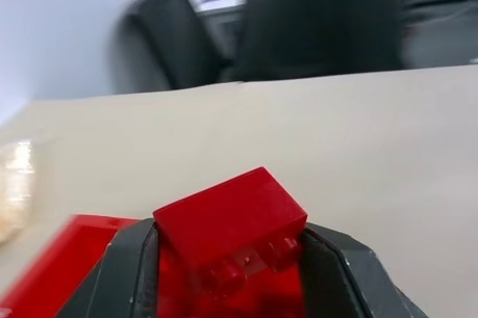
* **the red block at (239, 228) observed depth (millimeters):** 96
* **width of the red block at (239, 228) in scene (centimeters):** 3.1
